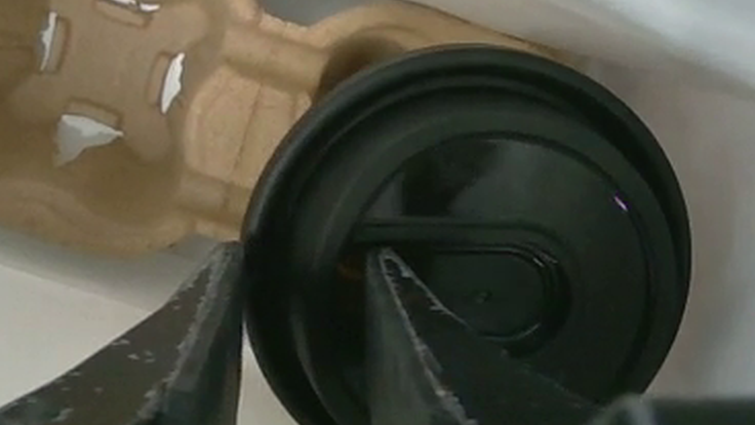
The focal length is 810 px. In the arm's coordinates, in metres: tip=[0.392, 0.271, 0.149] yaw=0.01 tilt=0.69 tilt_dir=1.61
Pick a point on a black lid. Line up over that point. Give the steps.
Black lid: pixel (515, 183)
Spot straight below the gripper: (302, 261)
Offset right in the image: about 0.038 m
Offset up in the image: about 0.015 m
Image right, in the arm's axes = (cos(yaw), sin(yaw)) = (cos(0.01), sin(0.01)) = (1.000, 0.010)
Image up, in the arm's axes = (-sin(yaw), cos(yaw)) = (-0.010, 1.000)
Move = offset right * image right + offset up * image up = 0.038 * (1.000, 0.010) + 0.015 * (-0.010, 1.000) = (0.038, 0.015) m
Goal = tip + move = (0.392, 0.271) + (0.038, 0.015) = (0.430, 0.286) m
Distance to move = sqrt(0.038^2 + 0.015^2) = 0.041 m
Already lined up (within 0.02 m)? 0.041 >= 0.02, so no
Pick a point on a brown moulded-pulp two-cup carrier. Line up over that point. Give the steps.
Brown moulded-pulp two-cup carrier: pixel (95, 87)
Spot straight below the gripper: (302, 261)
Offset right in the image: about -0.078 m
Offset up in the image: about 0.019 m
Image right, in the arm's axes = (cos(yaw), sin(yaw)) = (cos(0.01), sin(0.01)) = (1.000, 0.010)
Image up, in the arm's axes = (-sin(yaw), cos(yaw)) = (-0.010, 1.000)
Move = offset right * image right + offset up * image up = -0.078 * (1.000, 0.010) + 0.019 * (-0.010, 1.000) = (-0.078, 0.018) m
Goal = tip + move = (0.392, 0.271) + (-0.078, 0.018) = (0.314, 0.289) m
Distance to move = sqrt((-0.078)^2 + 0.018^2) = 0.080 m
Already lined up (within 0.02 m)? 0.080 >= 0.02, so no
